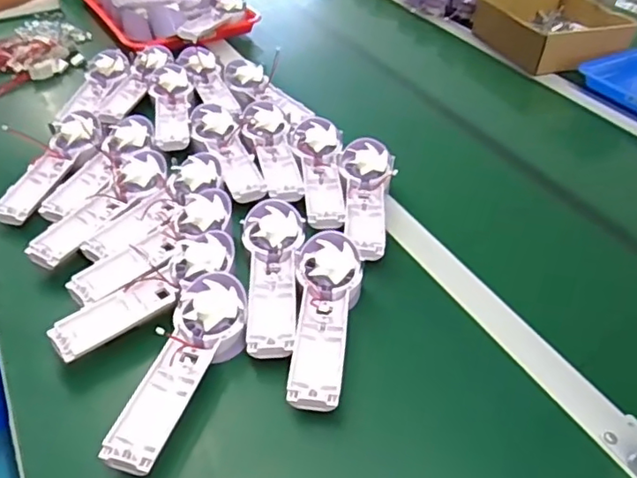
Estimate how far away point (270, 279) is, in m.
0.540
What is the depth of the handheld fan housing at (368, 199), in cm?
64.8
